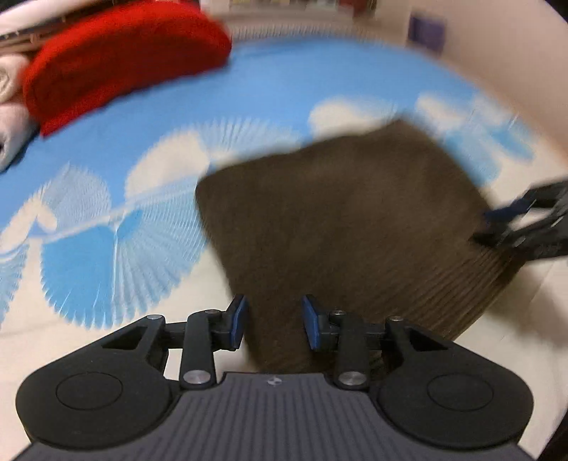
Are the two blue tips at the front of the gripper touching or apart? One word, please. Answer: Apart
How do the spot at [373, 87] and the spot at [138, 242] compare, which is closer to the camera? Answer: the spot at [138, 242]
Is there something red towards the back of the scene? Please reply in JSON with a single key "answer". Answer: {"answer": "yes"}
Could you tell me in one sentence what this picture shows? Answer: A black gripper with blue tips is in front of a dark brown piece of fabric on a blue-and-cream patterned cover, with a red cushion-like item in the background.
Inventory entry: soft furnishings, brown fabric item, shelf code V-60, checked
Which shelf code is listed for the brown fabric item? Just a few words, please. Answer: Shelf code V-60
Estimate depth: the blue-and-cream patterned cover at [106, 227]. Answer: roughly 30.3 cm
